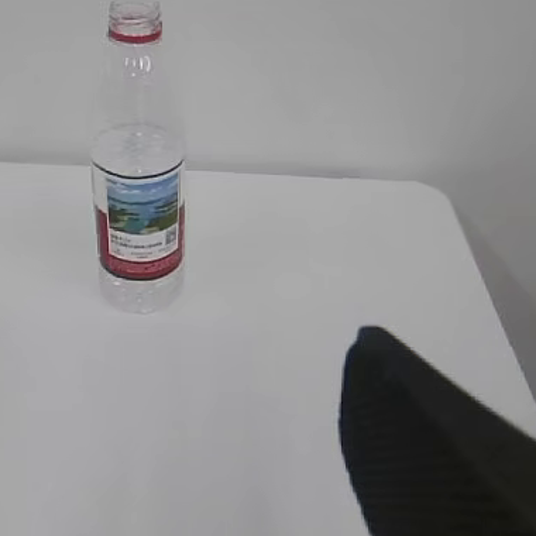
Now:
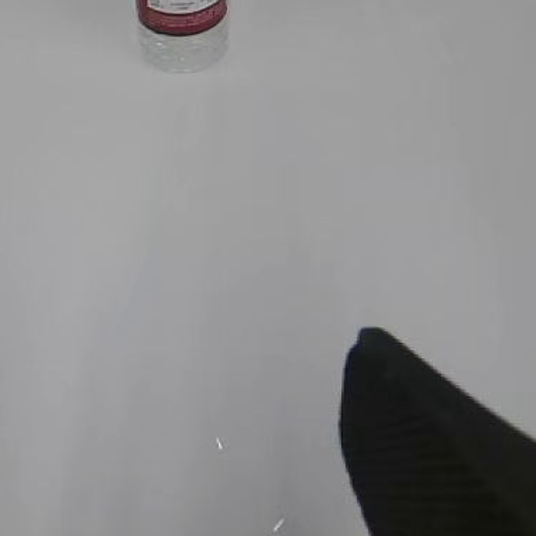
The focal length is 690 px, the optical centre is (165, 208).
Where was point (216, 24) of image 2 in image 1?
[172, 271]
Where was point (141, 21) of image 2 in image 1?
[103, 265]
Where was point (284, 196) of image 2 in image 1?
[237, 449]
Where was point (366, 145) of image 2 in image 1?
[316, 396]
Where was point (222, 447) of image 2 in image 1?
out of view
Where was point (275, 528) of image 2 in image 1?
out of view
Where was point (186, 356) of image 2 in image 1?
out of view
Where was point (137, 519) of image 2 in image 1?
out of view
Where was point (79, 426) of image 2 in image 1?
out of view
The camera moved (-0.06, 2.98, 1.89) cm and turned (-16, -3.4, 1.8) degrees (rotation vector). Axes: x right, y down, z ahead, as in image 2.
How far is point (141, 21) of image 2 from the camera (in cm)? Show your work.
In image 1: (103, 265)
Lens distortion: small
Corrected for the turn = (103, 265) rotated by (16, 3.4, -1.8) degrees = (142, 72)
Parallax in y = 72 − 21 = 51 px
Pixels from centre = 72 − 208 = -136 px
Depth = (focal length × move down − pixels from centre × move ahead) ÷ parallax = (690 × 2.98 − (-136) × 1.89) ÷ 51 = (2056.2 − (-257.04)) ÷ 51 = 2313.24 ÷ 51 = 45.4 cm
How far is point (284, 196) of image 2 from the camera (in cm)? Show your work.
In image 1: (237, 449)
Lens distortion: small
Corrected for the turn = (237, 449) rotated by (16, 3.4, -1.8) degrees = (278, 245)
Parallax in y = 245 − 196 = 49 px
Pixels from centre = 245 − 208 = 37 px
Depth = (focal length × move down − pixels from centre × move ahead) ÷ parallax = (690 × 2.98 − 37 × 1.89) ÷ 49 = (2056.2 − 69.93) ÷ 49 = 1986.27 ÷ 49 = 40.5 cm
